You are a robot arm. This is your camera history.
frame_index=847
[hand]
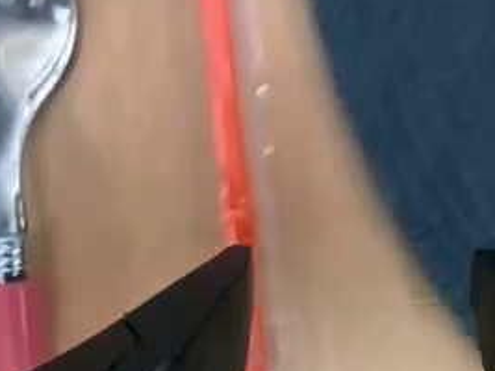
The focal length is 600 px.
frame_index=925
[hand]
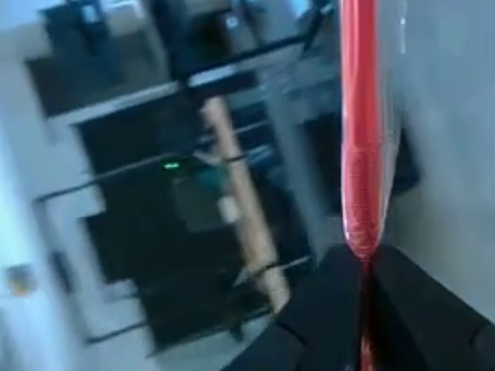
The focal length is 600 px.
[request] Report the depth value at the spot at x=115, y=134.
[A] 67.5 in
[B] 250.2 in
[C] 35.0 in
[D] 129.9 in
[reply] [D] 129.9 in
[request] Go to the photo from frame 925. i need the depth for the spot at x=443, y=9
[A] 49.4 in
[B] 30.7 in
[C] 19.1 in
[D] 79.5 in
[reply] [D] 79.5 in
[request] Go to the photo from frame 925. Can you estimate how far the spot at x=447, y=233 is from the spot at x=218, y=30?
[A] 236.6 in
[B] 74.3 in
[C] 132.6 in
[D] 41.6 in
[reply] [B] 74.3 in
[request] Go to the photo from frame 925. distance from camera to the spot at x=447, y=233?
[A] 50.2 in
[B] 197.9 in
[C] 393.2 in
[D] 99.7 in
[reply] [D] 99.7 in
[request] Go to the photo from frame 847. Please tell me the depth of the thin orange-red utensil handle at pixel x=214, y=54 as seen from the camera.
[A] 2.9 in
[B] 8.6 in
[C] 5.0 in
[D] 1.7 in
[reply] [C] 5.0 in
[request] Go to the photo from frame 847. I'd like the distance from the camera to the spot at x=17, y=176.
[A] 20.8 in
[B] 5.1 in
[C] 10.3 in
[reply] [B] 5.1 in
